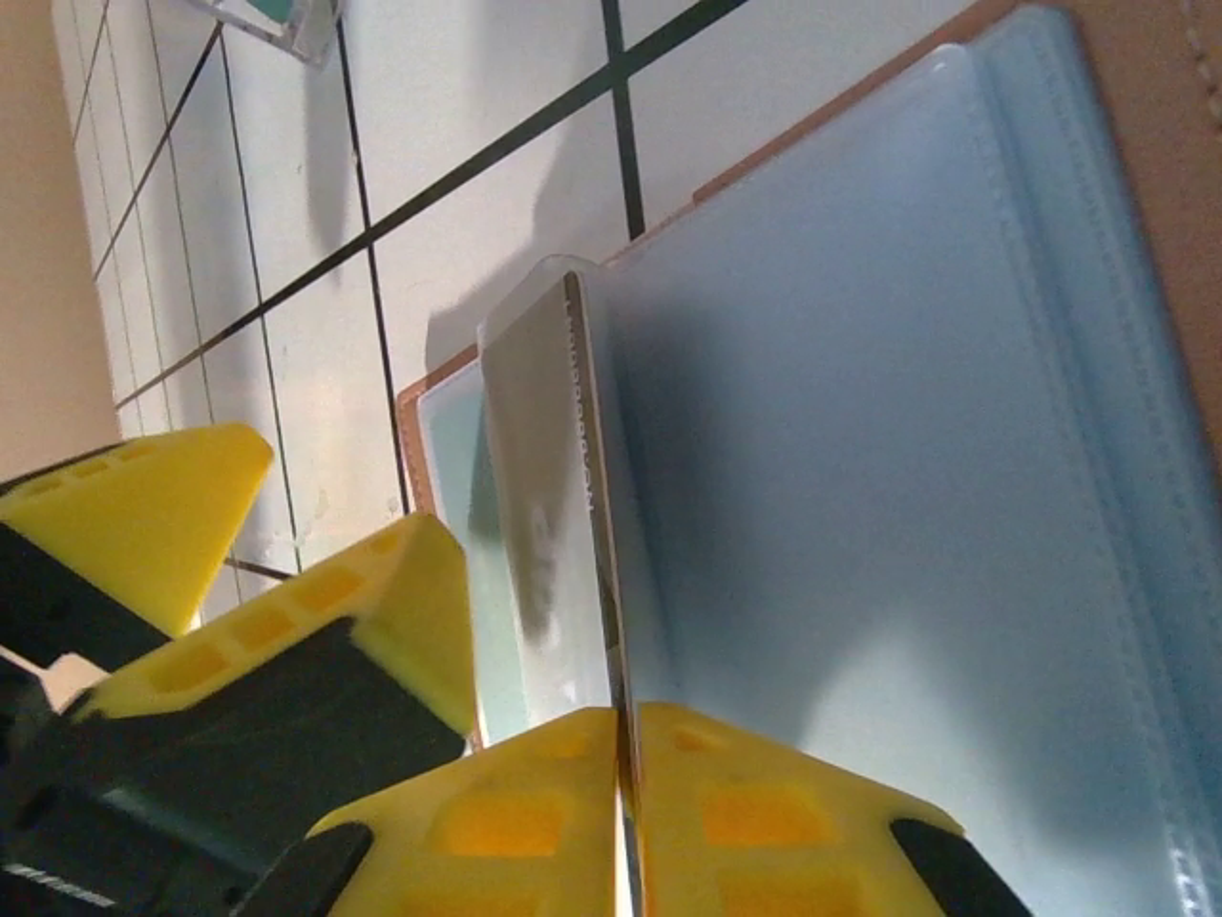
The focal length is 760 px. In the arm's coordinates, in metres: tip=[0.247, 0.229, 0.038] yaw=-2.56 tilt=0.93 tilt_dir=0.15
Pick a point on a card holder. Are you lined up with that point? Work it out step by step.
Card holder: pixel (879, 421)
Where the gripper would land if lowered vertically: (750, 692)
Offset right in the picture ≈ 0.021 m
Offset up in the picture ≈ 0.040 m
Picture right, in the arm's axes = (cos(yaw), sin(yaw)) = (cos(-2.56), sin(-2.56)) = (-0.836, -0.549)
Picture up, in the arm's axes = (-sin(yaw), cos(yaw)) = (0.549, -0.836)
Move = offset right × picture right + offset up × picture up = 0.021 × (-0.836, -0.549) + 0.040 × (0.549, -0.836) = (0.004, -0.045) m
Goal = tip + move = (0.247, 0.229) + (0.004, -0.045) = (0.251, 0.184) m
Length of the move = √(0.004² + (-0.045)²) = 0.045 m
Lined up (within 0.02 m)? 0.045 ≥ 0.02, so no
